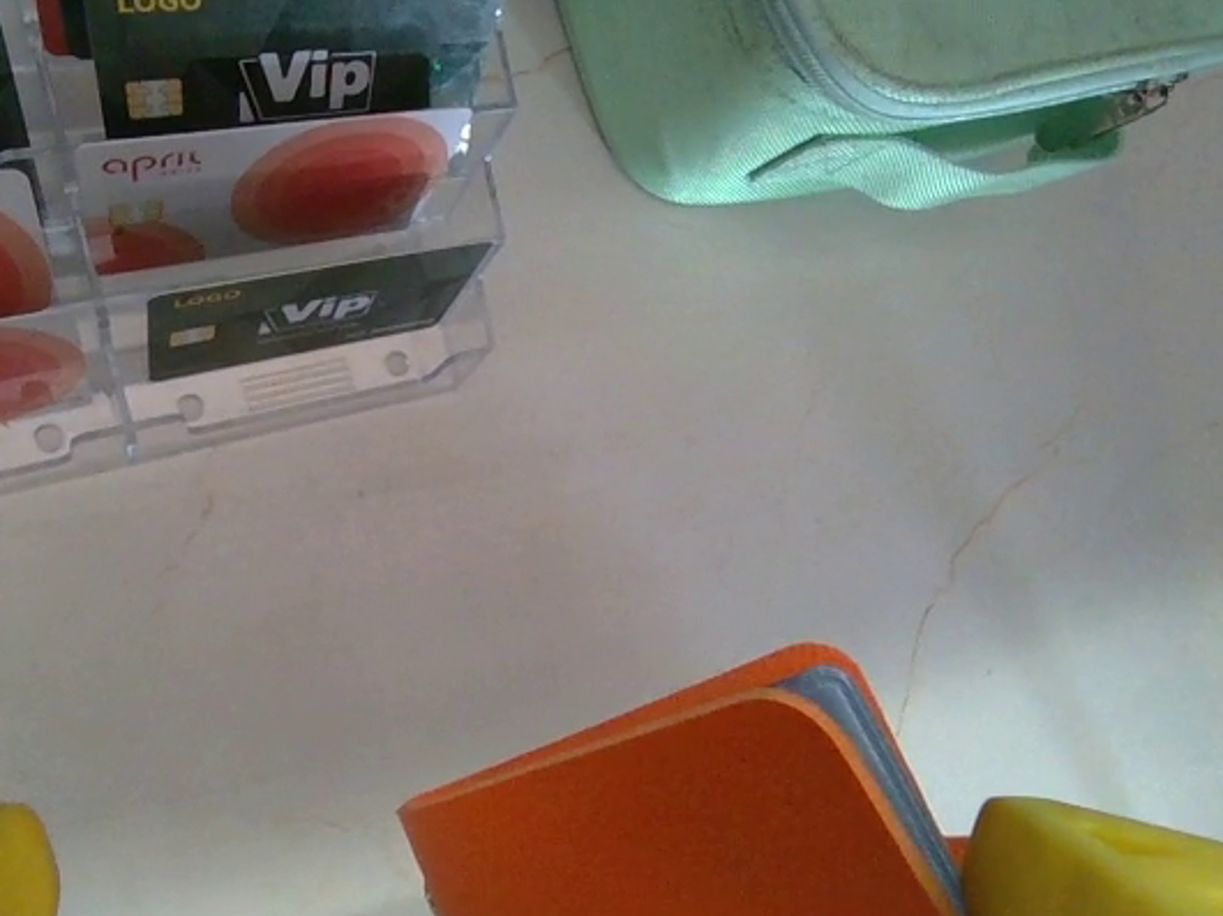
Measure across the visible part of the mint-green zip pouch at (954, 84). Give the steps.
Real size ≈ 19.6 cm
Edge pixels: (582, 84), (1175, 84)
Size in pixels = 1175 − 582 = 593 px
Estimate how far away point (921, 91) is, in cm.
24.0
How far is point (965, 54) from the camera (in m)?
0.249
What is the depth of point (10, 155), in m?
0.177
